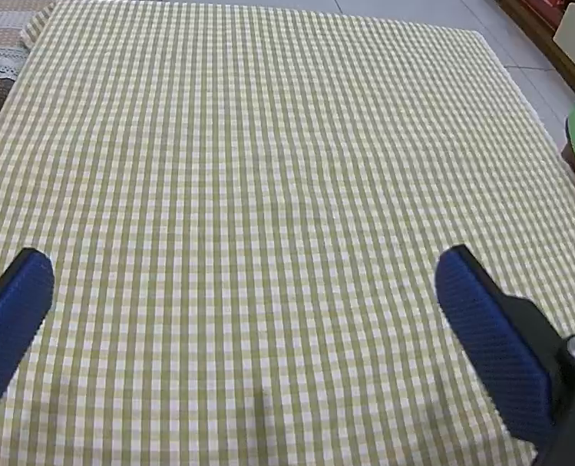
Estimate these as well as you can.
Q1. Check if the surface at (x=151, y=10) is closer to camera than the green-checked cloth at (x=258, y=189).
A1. no

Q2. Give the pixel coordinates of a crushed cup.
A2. not in view

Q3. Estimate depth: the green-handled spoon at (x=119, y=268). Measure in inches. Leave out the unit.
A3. no green-handled spoon in this image

